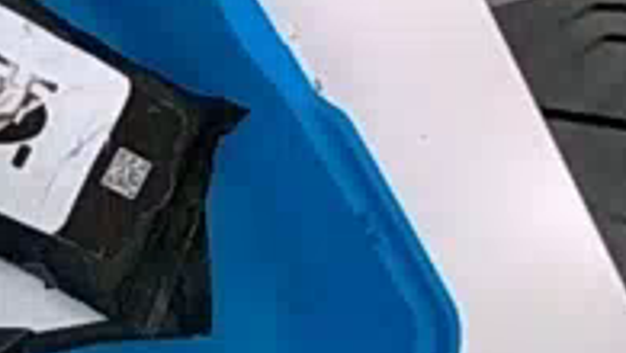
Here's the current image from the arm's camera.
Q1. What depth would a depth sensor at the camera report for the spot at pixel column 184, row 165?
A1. 25.0 centimetres

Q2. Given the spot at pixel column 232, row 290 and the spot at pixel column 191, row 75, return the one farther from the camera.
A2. the spot at pixel column 232, row 290

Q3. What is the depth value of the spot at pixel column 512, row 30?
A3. 163.1 centimetres

